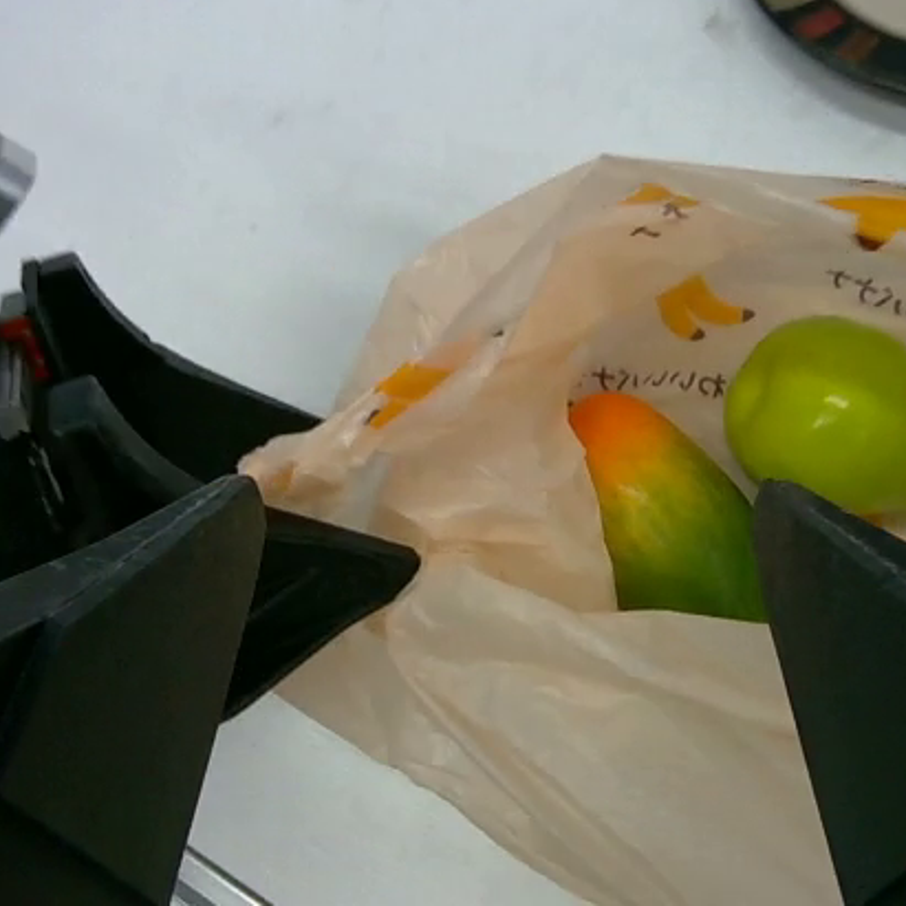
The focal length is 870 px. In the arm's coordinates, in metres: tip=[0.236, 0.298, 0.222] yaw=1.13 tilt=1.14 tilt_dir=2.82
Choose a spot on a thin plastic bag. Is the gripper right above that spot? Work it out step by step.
Thin plastic bag: at (622, 746)
Going straight down, the gripper lands at: (623, 549)
Offset right in the picture ≈ 0.002 m
Offset up in the picture ≈ -0.056 m
Picture right, in the arm's axes = (cos(yaw), sin(yaw)) = (cos(1.13), sin(1.13)) = (0.427, 0.904)
Picture up, in the arm's axes = (-sin(yaw), cos(yaw)) = (-0.904, 0.427)
Move = offset right * picture right + offset up * picture up = 0.002 * (0.427, 0.904) + (-0.056) * (-0.904, 0.427) = (0.051, -0.022) m
Target = tip + move = (0.236, 0.298) + (0.051, -0.022) = (0.287, 0.276) m
Length of the move = sqrt(0.051^2 + (-0.022)^2) = 0.056 m
Lined up (within 0.02 m)? 0.056 >= 0.02, so no
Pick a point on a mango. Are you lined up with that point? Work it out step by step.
Mango: at (675, 519)
Going straight down, the gripper lands at: (623, 549)
Offset right in the picture ≈ 0.018 m
Offset up in the picture ≈ 0.009 m
Picture right, in the arm's axes = (cos(yaw), sin(yaw)) = (cos(1.13), sin(1.13)) = (0.427, 0.904)
Picture up, in the arm's axes = (-sin(yaw), cos(yaw)) = (-0.904, 0.427)
Move = offset right * picture right + offset up * picture up = 0.018 * (0.427, 0.904) + 0.009 * (-0.904, 0.427) = (0.000, 0.020) m
Target = tip + move = (0.236, 0.298) + (0.000, 0.020) = (0.236, 0.318) m
Length of the move = sqrt(0.000^2 + 0.020^2) = 0.02000 m
Lined up (within 0.02 m)? 0.02000 >= 0.02, so no
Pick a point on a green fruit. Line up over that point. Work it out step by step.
Green fruit: at (836, 411)
Going straight down, the gripper lands at: (623, 549)
Offset right in the picture ≈ 0.068 m
Offset up in the picture ≈ 0.039 m
Picture right, in the arm's axes = (cos(yaw), sin(yaw)) = (cos(1.13), sin(1.13)) = (0.427, 0.904)
Picture up, in the arm's axes = (-sin(yaw), cos(yaw)) = (-0.904, 0.427)
Move = offset right * picture right + offset up * picture up = 0.068 * (0.427, 0.904) + 0.039 * (-0.904, 0.427) = (-0.006, 0.078) m
Target = tip + move = (0.236, 0.298) + (-0.006, 0.078) = (0.230, 0.376) m
Length of the move = sqrt((-0.006)^2 + 0.078^2) = 0.078 m
Lined up before moving (within 0.02 m)? 0.078 >= 0.02, so no
